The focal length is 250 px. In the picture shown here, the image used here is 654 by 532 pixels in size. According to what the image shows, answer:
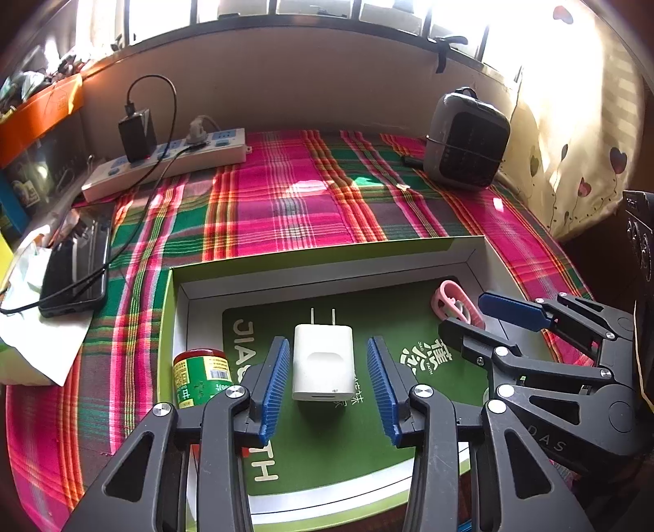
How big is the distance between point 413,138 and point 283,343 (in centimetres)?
46.7

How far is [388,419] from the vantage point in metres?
0.075

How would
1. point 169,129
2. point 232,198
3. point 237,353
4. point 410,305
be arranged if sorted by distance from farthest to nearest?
point 169,129
point 232,198
point 410,305
point 237,353

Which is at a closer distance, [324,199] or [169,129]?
[324,199]

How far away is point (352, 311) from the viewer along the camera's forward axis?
0.548 ft

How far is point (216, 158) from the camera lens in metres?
0.266

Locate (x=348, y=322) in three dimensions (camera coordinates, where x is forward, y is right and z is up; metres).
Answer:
(0.161, 0.014, -0.029)

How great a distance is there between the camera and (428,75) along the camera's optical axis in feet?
1.095

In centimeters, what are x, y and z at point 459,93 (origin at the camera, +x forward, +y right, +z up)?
(24.4, 18.6, 25.7)

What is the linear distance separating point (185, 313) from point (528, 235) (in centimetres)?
41.2

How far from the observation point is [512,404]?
6.6 cm

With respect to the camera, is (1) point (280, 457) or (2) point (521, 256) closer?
(1) point (280, 457)

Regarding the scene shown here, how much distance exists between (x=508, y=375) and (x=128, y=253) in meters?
0.286

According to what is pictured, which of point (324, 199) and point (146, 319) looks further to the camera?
point (324, 199)

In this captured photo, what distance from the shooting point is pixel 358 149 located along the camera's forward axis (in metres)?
0.341

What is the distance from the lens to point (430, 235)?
0.760 ft

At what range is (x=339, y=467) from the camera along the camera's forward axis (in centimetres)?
10.6

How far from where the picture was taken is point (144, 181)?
24.4cm

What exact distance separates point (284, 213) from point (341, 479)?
209 mm

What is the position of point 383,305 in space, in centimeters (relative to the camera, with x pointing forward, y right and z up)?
(17.2, 4.0, -1.9)

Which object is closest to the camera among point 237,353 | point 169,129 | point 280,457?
point 280,457

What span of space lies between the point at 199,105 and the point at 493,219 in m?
0.498

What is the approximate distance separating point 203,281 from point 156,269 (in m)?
0.063
